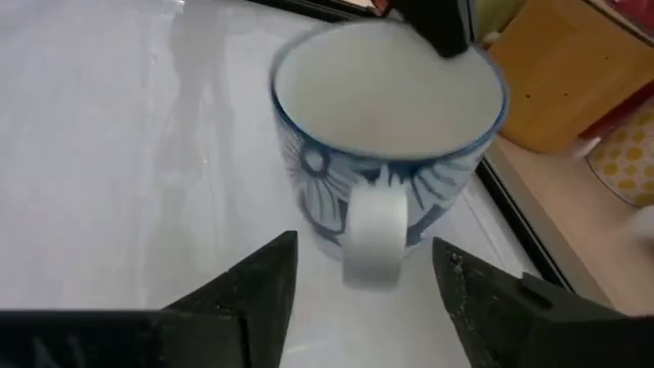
Prompt: What is the distance between the camera and pixel (11, 110)? In centimeters, please.
Response: around 26.7 centimeters

Prompt: Which has the larger depth value, pixel (393, 204) or pixel (485, 321)?
Response: pixel (393, 204)

Prompt: Range to pixel (140, 35)? In centimeters, please.
Response: around 38.2 centimeters

